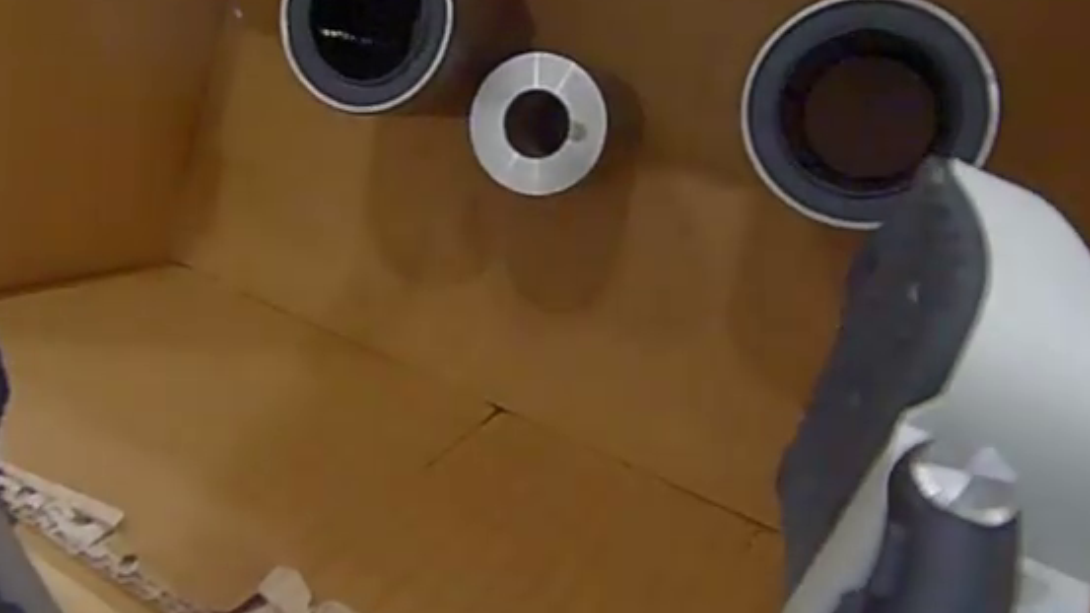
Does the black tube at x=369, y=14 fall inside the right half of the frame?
no
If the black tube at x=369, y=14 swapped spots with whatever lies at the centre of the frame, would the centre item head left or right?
left
